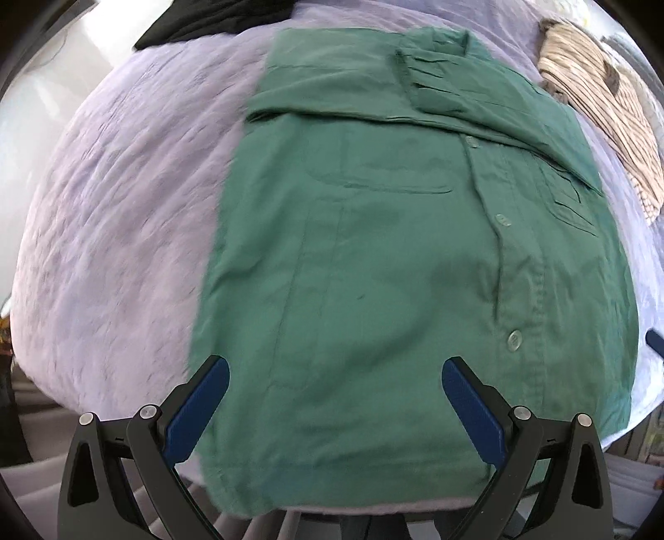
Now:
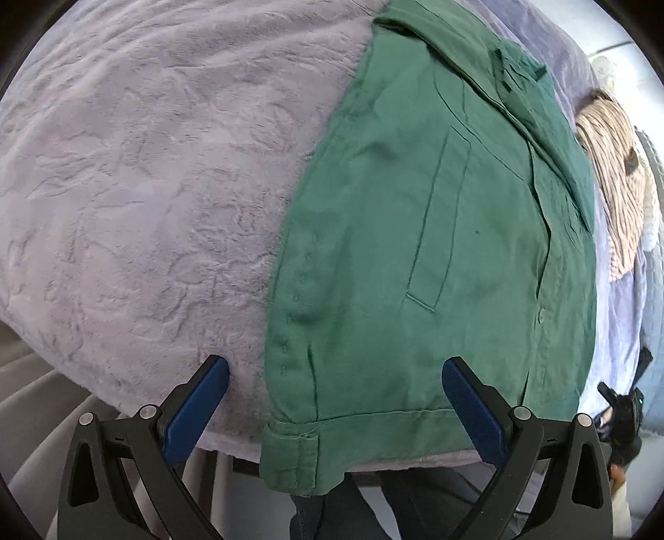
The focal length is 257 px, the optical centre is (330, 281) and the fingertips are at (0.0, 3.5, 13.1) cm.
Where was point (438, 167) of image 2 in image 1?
[300, 253]
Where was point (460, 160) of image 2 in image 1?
[329, 230]
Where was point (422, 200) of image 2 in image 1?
[282, 296]
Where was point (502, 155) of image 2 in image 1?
[407, 181]
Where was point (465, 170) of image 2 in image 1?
[337, 237]
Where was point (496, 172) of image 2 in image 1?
[392, 210]
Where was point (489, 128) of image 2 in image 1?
[385, 157]
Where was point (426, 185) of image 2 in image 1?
[287, 279]
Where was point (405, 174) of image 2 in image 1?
[266, 280]
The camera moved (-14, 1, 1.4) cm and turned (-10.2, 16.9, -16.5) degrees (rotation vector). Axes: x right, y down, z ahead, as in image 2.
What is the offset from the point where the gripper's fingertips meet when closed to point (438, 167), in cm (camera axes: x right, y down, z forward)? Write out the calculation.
In image 1: (300, 253)
Lens distortion: too large to triangulate
Depth ≈ 14.5 cm
Right of the camera ≈ 7.1 cm
Down from the camera ≈ -7.5 cm
From the fingertips = (right, down, depth) - fingertips = (7.1, -7.5, 14.5) - (0.0, 3.5, 13.1) = (7.1, -11.0, 1.4) cm
Between the fingers? no
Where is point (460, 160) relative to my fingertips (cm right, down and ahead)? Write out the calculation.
In image 1: (329, 230)
Lens distortion: too large to triangulate
Depth ≈ 15.3 cm
Right of the camera ≈ 9.4 cm
Down from the camera ≈ -8.7 cm
From the fingertips = (right, down, depth) - fingertips = (9.4, -8.7, 15.3) - (0.0, 3.5, 13.1) = (9.4, -12.2, 2.2) cm
Between the fingers? no
